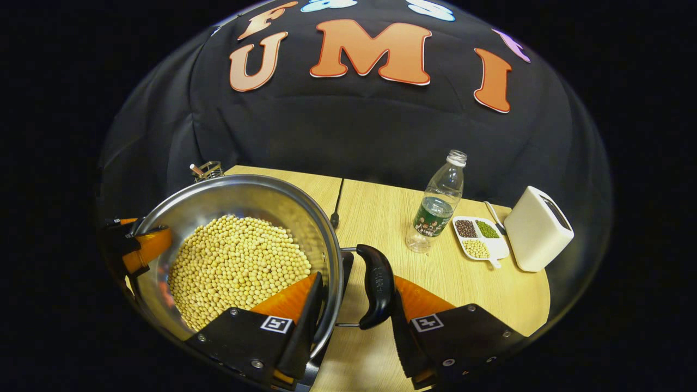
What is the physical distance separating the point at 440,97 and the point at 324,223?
0.54 m

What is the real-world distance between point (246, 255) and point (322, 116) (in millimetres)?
541

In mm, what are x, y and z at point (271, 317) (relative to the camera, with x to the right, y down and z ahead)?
(-41, 70, 65)

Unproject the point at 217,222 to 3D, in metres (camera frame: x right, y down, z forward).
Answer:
(-0.201, 0.039, 0.208)

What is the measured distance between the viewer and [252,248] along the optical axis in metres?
0.19

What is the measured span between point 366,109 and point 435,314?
58.1 centimetres

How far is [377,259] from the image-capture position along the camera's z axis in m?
0.14

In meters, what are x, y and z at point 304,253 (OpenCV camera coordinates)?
(-0.055, 0.073, 0.195)

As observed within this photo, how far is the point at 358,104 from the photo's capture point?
18.95 inches

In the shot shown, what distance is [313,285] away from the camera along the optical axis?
0.378 ft

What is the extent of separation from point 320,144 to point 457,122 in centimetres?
50.1

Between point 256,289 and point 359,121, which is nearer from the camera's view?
point 256,289

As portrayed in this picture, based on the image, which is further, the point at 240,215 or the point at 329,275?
the point at 240,215

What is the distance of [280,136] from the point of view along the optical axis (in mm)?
622

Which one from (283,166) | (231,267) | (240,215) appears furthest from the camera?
(283,166)

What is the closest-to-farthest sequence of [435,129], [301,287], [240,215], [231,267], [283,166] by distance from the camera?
1. [301,287]
2. [231,267]
3. [240,215]
4. [435,129]
5. [283,166]

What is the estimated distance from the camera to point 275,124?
0.58 metres

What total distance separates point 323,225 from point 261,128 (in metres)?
0.68

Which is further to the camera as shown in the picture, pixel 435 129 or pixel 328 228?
pixel 435 129

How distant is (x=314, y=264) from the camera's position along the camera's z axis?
0.18 meters

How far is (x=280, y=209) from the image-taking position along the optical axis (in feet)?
0.69

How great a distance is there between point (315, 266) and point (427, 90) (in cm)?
57.7

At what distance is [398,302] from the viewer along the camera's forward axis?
94 mm
